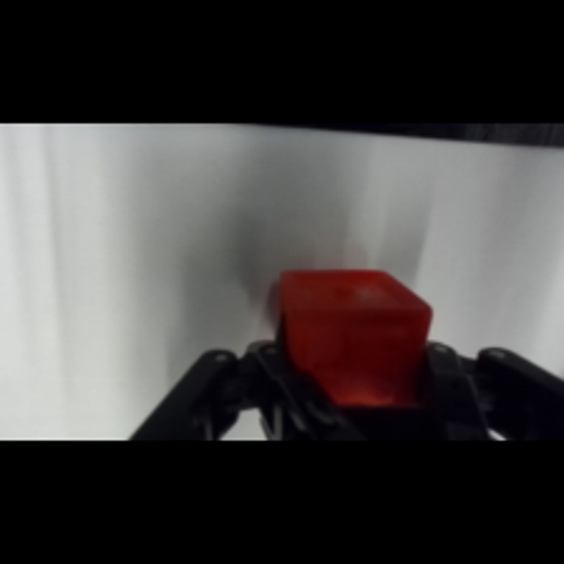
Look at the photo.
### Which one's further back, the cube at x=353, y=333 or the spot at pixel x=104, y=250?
The spot at pixel x=104, y=250 is more distant.

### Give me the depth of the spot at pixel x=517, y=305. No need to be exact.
It's 19 centimeters away.

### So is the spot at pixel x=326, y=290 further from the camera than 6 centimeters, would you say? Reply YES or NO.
YES.

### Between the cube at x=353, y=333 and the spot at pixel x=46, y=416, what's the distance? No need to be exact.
I get 19 centimeters.

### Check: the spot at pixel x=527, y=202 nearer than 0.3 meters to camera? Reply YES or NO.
YES.

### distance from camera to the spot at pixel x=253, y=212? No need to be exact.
Approximately 17 centimeters.

